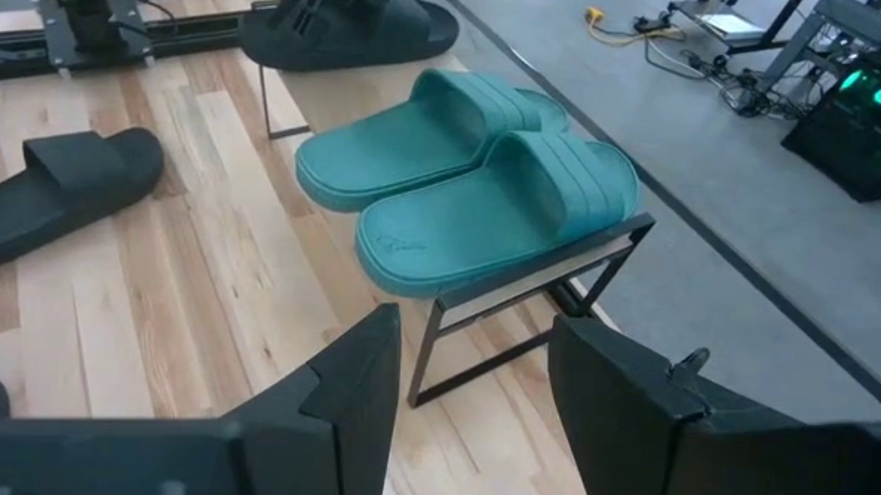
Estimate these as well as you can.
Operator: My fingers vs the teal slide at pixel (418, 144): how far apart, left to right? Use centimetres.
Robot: left 2.0 cm
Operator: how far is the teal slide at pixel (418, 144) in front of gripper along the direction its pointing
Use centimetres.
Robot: 31.8 cm
